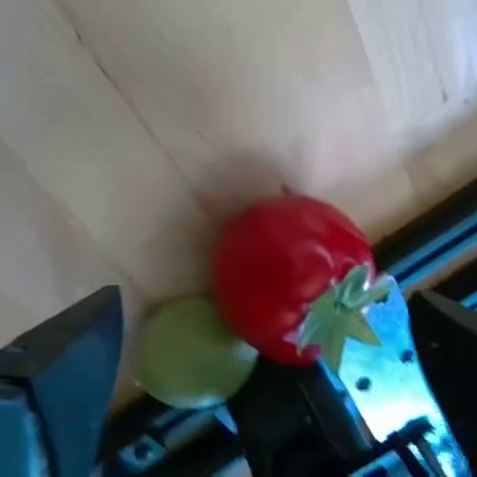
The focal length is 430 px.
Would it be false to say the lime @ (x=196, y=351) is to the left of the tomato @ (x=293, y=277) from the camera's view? No.
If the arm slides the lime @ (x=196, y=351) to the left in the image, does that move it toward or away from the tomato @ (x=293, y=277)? Away from.
